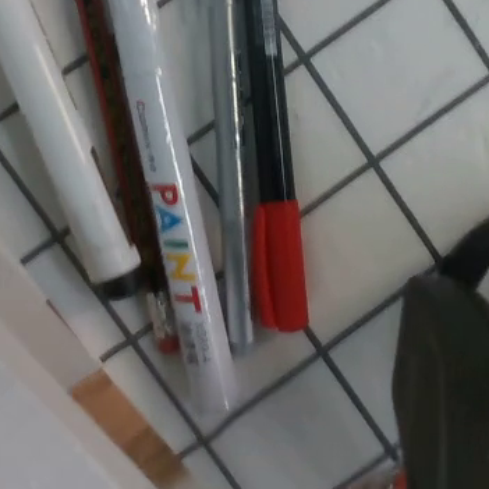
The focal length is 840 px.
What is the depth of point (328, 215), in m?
0.268
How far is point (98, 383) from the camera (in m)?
0.261
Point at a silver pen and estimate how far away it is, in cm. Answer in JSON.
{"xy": [224, 126], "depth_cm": 25.8}
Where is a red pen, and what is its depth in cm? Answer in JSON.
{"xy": [264, 114], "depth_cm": 25.6}
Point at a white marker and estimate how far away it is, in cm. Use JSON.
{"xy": [38, 120], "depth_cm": 24.8}
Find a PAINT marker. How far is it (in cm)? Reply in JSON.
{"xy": [163, 198], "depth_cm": 25.2}
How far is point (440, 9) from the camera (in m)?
0.267
